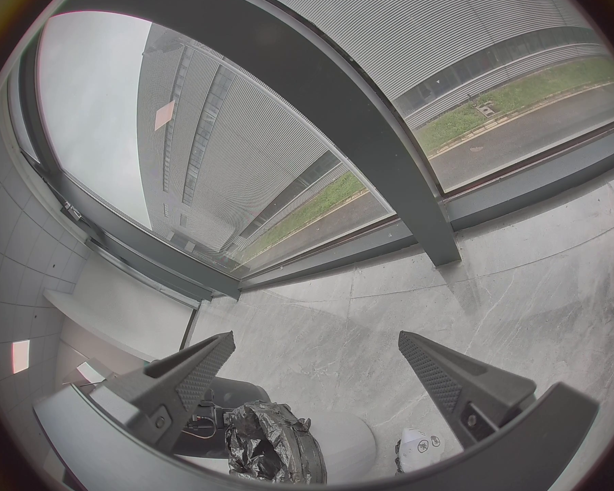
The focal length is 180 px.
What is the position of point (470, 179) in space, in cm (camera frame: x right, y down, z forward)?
(38.1, -15.7, 30.3)

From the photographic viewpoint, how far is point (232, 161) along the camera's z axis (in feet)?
1.459

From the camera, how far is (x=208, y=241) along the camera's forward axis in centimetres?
91.4

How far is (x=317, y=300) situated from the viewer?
2.138 ft

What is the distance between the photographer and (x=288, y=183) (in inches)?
18.75

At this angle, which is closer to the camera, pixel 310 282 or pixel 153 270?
pixel 310 282

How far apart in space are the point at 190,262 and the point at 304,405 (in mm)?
1258

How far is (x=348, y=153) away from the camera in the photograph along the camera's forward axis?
203mm

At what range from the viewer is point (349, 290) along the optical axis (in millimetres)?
554

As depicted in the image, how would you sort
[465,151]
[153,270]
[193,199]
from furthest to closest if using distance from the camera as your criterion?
[153,270]
[193,199]
[465,151]

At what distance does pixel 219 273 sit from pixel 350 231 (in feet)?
3.856

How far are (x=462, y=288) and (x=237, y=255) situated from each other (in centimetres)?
100.2

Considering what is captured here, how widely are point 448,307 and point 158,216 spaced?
129.3 cm

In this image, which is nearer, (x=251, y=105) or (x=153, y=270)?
(x=251, y=105)

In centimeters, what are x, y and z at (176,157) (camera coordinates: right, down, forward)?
(-42.4, -28.3, 45.9)

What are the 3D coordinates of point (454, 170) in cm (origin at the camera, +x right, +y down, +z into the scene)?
(33.1, -17.0, 30.4)

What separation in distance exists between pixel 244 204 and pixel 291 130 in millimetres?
326

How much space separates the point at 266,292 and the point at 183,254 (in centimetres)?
76.1

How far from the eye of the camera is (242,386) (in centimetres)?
54.9

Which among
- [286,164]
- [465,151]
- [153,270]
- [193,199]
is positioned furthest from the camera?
[153,270]

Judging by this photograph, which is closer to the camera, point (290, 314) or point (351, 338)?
point (351, 338)

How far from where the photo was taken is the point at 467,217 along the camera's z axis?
308mm

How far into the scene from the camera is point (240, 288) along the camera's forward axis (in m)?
1.391
